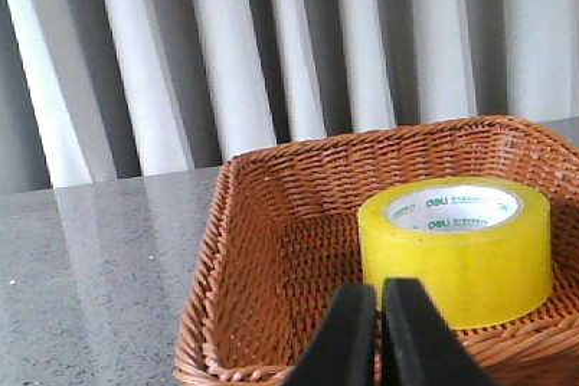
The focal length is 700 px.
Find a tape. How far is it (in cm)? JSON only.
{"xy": [471, 235], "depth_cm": 36.4}
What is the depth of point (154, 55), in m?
0.735
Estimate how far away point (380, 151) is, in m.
0.565
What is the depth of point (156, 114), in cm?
75.3
